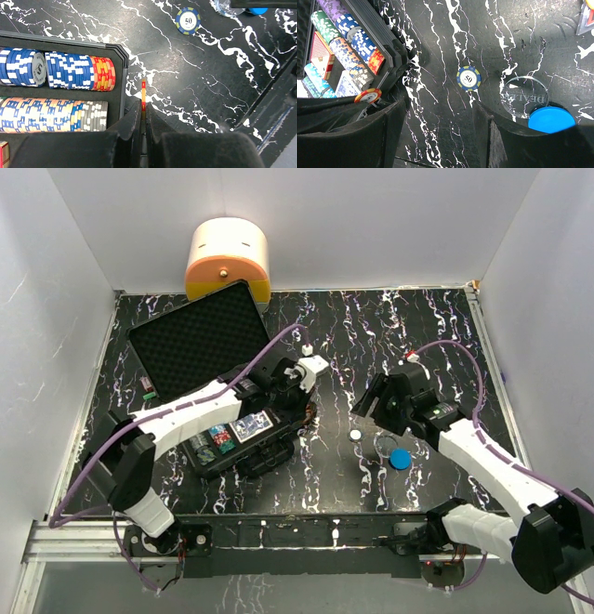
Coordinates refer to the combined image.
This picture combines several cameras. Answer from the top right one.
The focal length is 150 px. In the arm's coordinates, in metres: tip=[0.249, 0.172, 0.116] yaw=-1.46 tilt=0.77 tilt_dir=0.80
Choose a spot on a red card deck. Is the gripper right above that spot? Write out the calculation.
Red card deck: pixel (321, 50)
Going straight down, the gripper lands at: (474, 79)
Gap right in the image ≈ -0.320 m
Gap up in the image ≈ 0.035 m
Image right, in the arm's axes = (cos(yaw), sin(yaw)) = (cos(-1.46), sin(-1.46)) = (0.111, -0.994)
Image up, in the arm's axes = (-sin(yaw), cos(yaw)) = (0.994, 0.111)
Move = gap right × image right + gap up × image up = -0.320 × (0.111, -0.994) + 0.035 × (0.994, 0.111) = (-0.001, 0.322) m
New position = tip + move = (0.249, 0.172) + (-0.001, 0.322) = (0.248, 0.494) m
Length of the move = √((-0.001)² + 0.322²) = 0.322 m
Lined up (within 0.02 m)? 0.322 ≥ 0.02, so no
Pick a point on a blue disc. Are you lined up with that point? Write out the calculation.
Blue disc: pixel (552, 119)
Going straight down, the gripper lands at: (474, 79)
Gap right in the image ≈ 0.105 m
Gap up in the image ≈ -0.035 m
Image right, in the arm's axes = (cos(yaw), sin(yaw)) = (cos(-1.46), sin(-1.46)) = (0.111, -0.994)
Image up, in the arm's axes = (-sin(yaw), cos(yaw)) = (0.994, 0.111)
Move = gap right × image right + gap up × image up = 0.105 × (0.111, -0.994) + (-0.035) × (0.994, 0.111) = (-0.023, -0.108) m
New position = tip + move = (0.249, 0.172) + (-0.023, -0.108) = (0.226, 0.064) m
Length of the move = √((-0.023)² + (-0.108)²) = 0.110 m
Lined up (within 0.02 m)? 0.110 ≥ 0.02, so no
